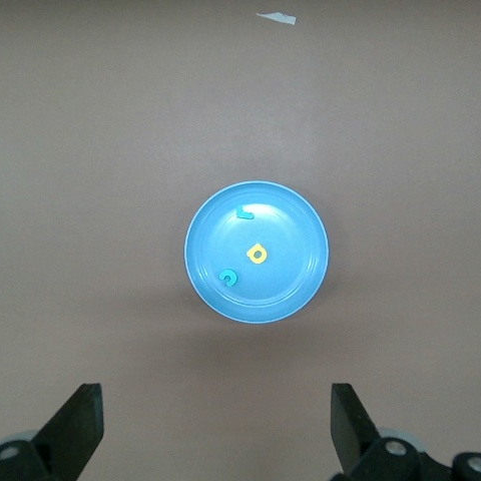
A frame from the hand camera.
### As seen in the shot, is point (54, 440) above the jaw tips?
No.

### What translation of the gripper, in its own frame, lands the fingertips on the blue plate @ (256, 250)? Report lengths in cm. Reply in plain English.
Shift 2.9 cm right, 2.1 cm up and 39.3 cm forward.

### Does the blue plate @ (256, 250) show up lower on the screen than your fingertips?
No.

